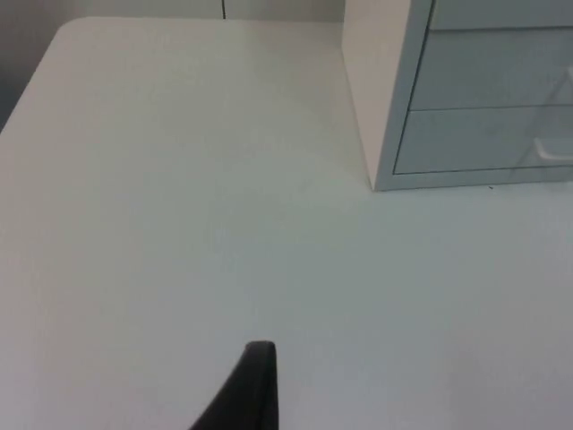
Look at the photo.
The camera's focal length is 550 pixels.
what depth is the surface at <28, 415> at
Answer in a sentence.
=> The camera is separated from the surface at <28, 415> by 39.1 cm.
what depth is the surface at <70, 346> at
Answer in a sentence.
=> The camera is separated from the surface at <70, 346> by 42.8 cm.
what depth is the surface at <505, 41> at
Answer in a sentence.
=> The camera is separated from the surface at <505, 41> by 42.4 cm.
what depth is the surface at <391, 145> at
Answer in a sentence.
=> The camera is separated from the surface at <391, 145> by 50.1 cm.
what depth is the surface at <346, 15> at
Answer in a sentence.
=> The camera is separated from the surface at <346, 15> by 65.9 cm.
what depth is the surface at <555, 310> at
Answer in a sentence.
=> The camera is separated from the surface at <555, 310> by 46.0 cm.
